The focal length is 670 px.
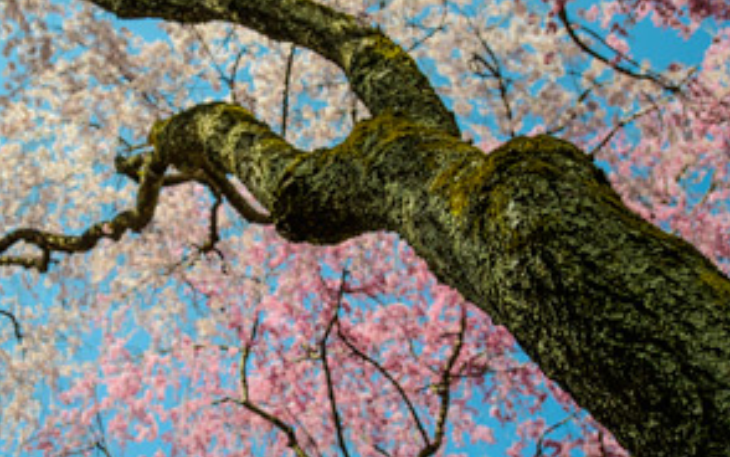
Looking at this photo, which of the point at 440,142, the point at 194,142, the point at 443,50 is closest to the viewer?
the point at 440,142

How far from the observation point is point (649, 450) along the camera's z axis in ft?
4.33

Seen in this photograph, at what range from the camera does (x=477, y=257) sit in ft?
5.18

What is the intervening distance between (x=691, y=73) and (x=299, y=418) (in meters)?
5.65

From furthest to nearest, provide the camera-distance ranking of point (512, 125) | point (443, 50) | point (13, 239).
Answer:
point (443, 50) → point (512, 125) → point (13, 239)

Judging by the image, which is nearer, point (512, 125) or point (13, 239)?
point (13, 239)

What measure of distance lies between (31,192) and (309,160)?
7066 millimetres

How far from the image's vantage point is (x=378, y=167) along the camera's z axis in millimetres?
2053

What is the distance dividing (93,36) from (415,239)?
666cm

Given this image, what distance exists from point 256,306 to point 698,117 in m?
5.01

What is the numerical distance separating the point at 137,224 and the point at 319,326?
352cm

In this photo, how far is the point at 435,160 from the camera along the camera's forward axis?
1934 mm

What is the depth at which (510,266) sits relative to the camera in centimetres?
148

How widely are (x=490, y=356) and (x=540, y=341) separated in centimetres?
660

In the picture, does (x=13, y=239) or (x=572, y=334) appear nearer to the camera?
(x=572, y=334)

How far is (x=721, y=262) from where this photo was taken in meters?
8.88

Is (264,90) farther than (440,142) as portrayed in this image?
Yes

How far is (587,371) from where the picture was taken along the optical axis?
136 cm

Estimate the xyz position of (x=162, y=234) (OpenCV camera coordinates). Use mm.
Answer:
(-2614, 76, 8112)

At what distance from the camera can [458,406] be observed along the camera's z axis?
9.52 m

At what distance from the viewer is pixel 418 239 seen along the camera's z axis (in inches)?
73.3

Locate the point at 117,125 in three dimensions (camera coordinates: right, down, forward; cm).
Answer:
(-321, -133, 806)

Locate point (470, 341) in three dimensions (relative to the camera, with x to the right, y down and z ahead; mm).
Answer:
(1070, 1254, 7952)
